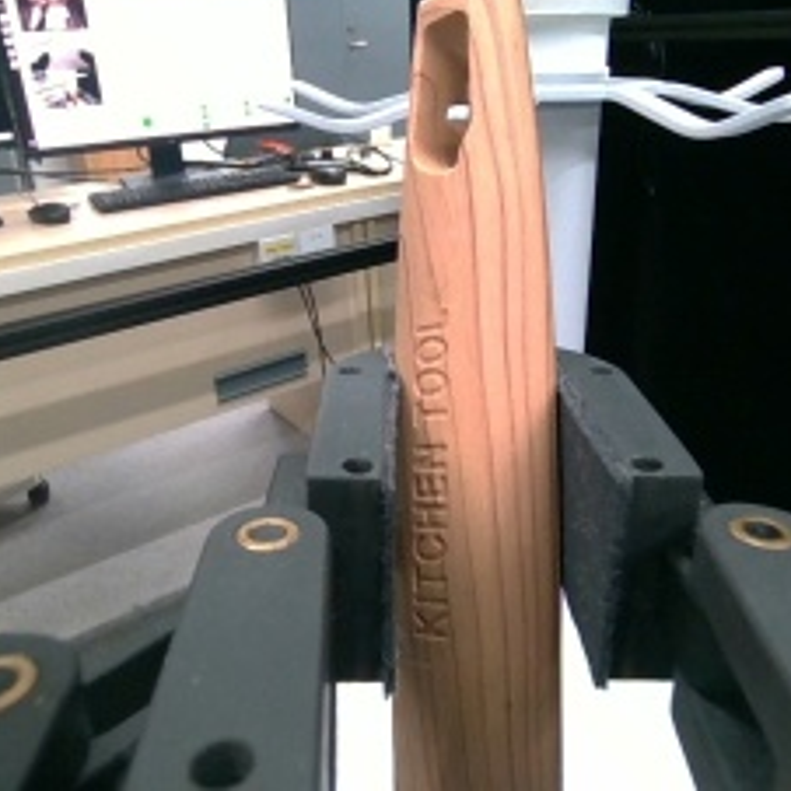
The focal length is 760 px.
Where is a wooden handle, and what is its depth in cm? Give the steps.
Location: (474, 337)
Opposite edges: (404, 381), (554, 381)
Apparent size = 554 − 404 = 150 px
Physical size ≈ 1.9 cm
Depth = focal length × physical size ÷ apparent size = 760 × 1.9 ÷ 150 = 9.6 cm
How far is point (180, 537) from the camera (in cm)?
168.3
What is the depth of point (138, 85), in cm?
156.2
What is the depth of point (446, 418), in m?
0.09
